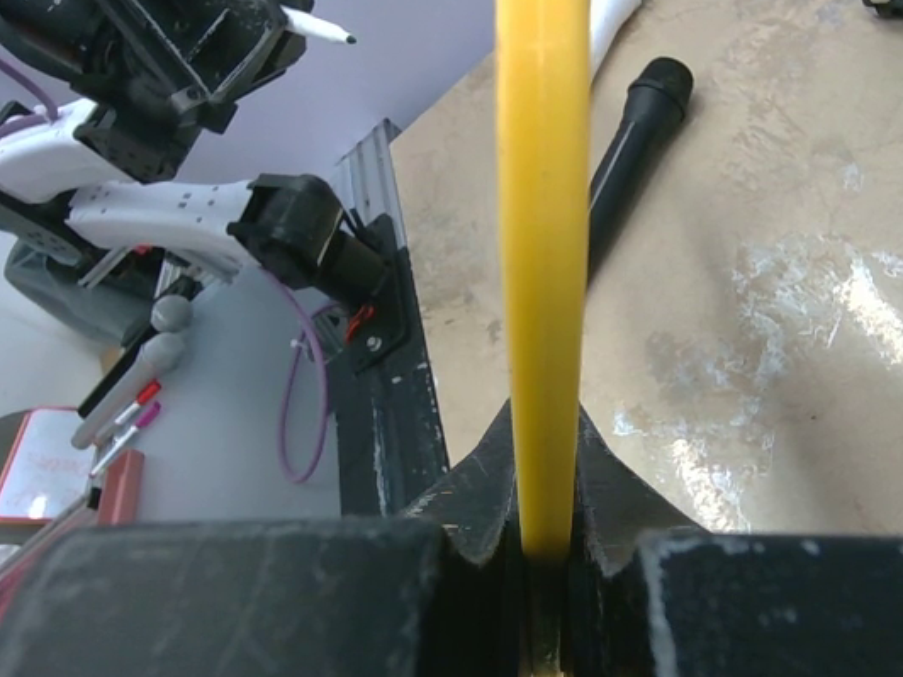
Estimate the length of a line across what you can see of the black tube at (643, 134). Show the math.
Actual size ≈ 17.3 cm
Edge pixels: (589, 270), (674, 60)
Size in the image = sqrt((674 - 589)^2 + (270 - 60)^2) = 227 px
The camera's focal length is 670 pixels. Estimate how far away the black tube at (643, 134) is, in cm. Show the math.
Distance from the camera = focal length * actual size / size in the image = 670 * 17.3 / 227 = 51.1 cm
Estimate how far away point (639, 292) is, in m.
0.474
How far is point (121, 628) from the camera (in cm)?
3.1
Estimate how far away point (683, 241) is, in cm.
47.1
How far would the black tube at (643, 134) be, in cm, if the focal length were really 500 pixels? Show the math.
Distance from the camera = focal length * actual size / size in the image = 500 * 17.3 / 227 = 38.1 cm
